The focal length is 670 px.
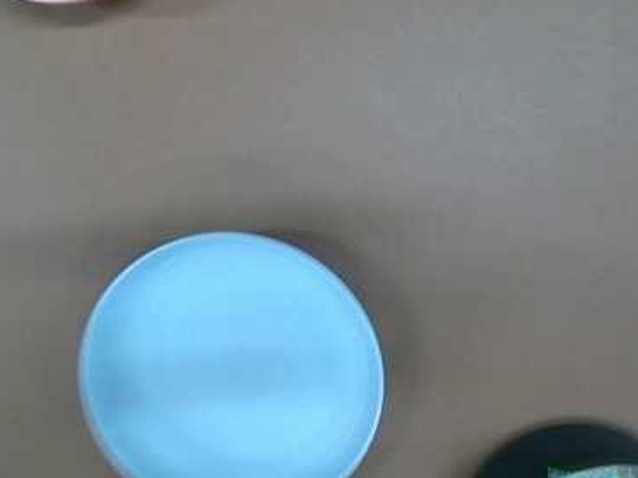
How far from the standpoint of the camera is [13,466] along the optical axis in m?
0.46

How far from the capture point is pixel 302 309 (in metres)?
0.43

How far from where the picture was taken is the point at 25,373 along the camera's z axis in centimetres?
45.4

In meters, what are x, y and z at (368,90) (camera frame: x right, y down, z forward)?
(0.031, -0.091, 0.421)

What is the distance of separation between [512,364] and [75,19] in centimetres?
35.3

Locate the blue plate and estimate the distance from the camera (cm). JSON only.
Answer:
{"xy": [233, 378], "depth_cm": 43.9}

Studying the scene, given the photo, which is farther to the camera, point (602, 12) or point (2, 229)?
point (2, 229)

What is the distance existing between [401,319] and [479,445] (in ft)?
0.34

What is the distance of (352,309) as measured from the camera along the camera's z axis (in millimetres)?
415

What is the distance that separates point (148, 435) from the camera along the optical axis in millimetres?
441

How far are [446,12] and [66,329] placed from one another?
1.039 ft

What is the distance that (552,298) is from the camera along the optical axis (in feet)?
1.40

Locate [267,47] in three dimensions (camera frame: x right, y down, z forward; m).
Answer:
(-0.031, -0.117, 0.422)

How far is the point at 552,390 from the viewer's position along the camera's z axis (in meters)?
0.43

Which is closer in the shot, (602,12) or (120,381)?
(602,12)

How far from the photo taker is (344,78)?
0.42 meters

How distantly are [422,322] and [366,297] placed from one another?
0.04 meters
